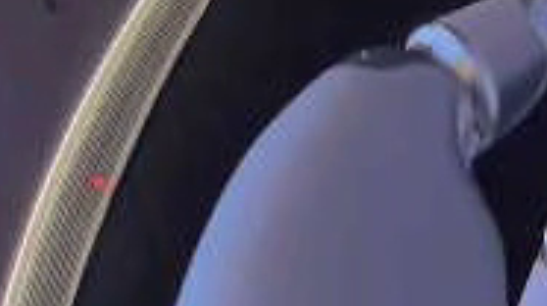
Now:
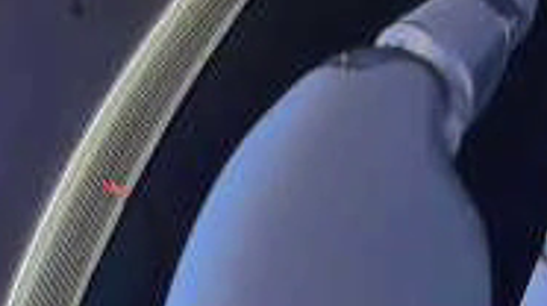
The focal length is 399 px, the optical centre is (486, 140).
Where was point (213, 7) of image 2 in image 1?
out of view
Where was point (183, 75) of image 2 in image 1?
[162, 61]
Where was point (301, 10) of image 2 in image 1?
out of view
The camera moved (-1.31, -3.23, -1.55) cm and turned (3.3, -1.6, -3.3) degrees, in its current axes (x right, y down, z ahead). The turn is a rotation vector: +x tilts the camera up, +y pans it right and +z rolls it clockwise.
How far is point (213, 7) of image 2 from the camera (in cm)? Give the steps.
In image 1: out of view, so can't triangulate
Depth by eye ≈ 127.3 cm
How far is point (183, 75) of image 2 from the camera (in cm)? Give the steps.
In image 1: (162, 61)
Lens distortion: too large to triangulate
Depth by eye ≈ 119.9 cm
